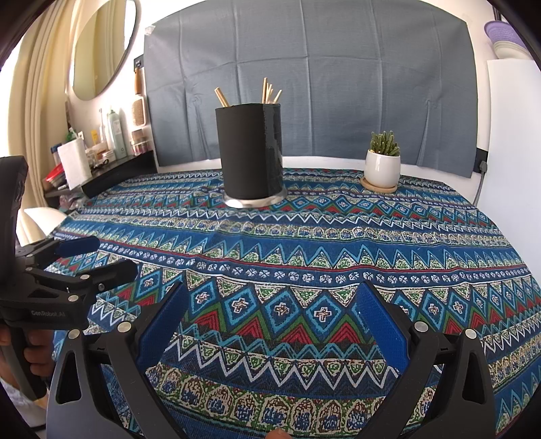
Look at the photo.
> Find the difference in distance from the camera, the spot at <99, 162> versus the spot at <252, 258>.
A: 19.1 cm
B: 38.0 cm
B
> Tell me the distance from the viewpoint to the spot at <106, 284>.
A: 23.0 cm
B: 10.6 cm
B
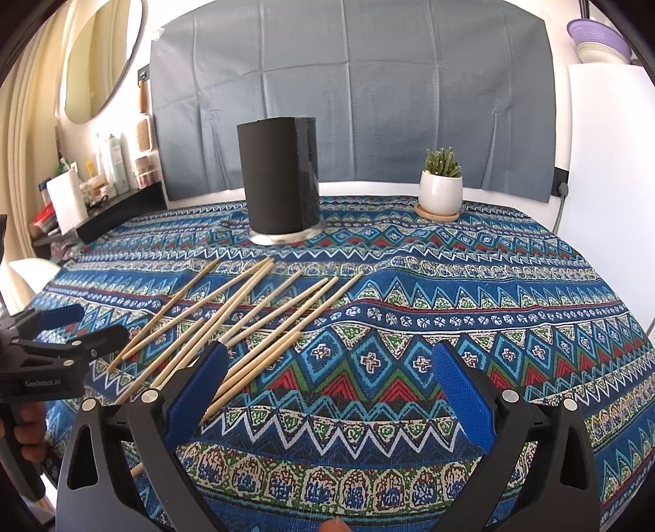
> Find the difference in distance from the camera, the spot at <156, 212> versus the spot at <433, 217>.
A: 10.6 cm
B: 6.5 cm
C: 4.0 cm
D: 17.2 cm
D
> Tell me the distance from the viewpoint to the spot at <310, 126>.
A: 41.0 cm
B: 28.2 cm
B
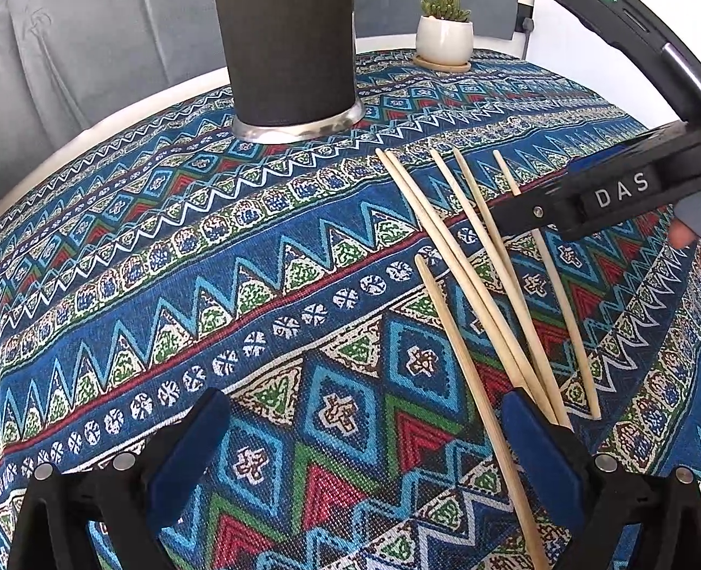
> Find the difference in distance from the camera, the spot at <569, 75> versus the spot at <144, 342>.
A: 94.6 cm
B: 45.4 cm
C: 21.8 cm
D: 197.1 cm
B
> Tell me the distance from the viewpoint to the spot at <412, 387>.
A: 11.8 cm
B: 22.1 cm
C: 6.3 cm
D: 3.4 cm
A
